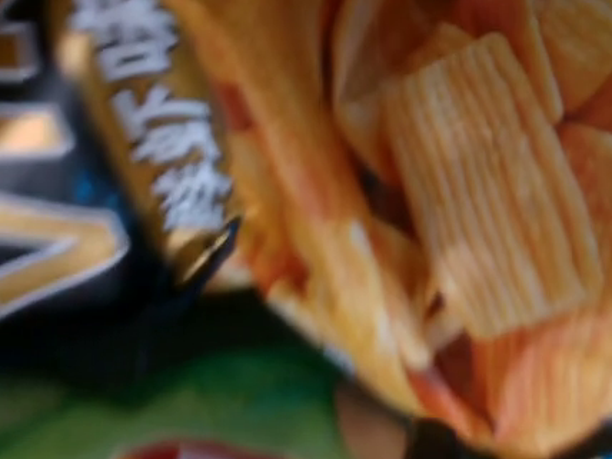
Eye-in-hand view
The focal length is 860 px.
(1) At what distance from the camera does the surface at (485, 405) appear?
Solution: ~165 mm
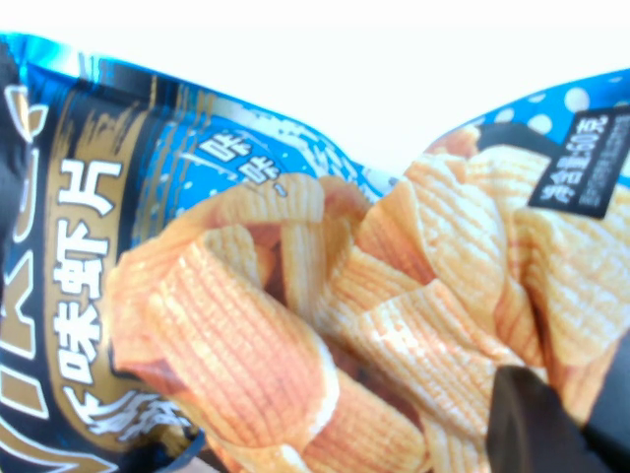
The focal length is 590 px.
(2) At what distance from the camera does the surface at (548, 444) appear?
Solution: ~85 mm
